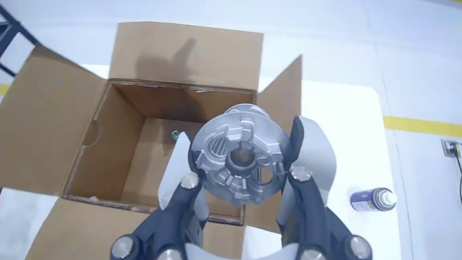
Measured across, the spray can comes to 1.7 inches.
In the depth comparison of the spray can and the grey metal hub, the closer one is the grey metal hub.
